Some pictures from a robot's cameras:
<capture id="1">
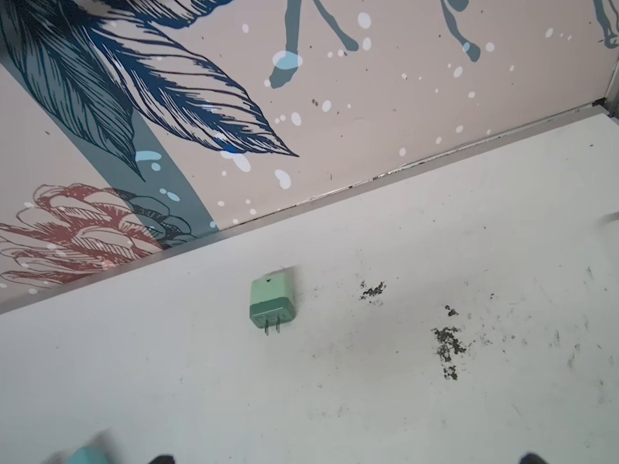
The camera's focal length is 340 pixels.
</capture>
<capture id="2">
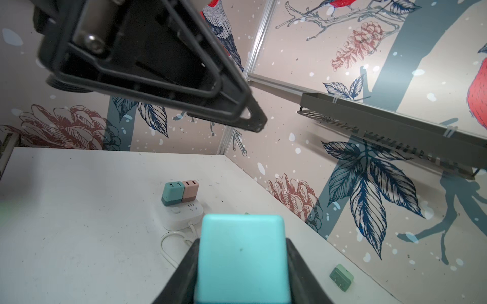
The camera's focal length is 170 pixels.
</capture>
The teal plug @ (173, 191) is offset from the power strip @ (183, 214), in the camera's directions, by 1 inch left, 2 inches up and 0 inches back.
